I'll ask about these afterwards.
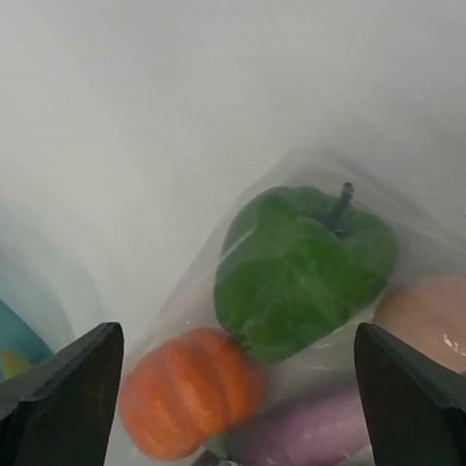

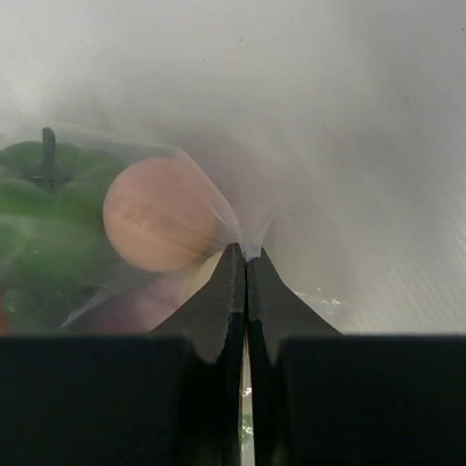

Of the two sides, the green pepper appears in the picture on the left.
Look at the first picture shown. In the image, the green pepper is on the right.
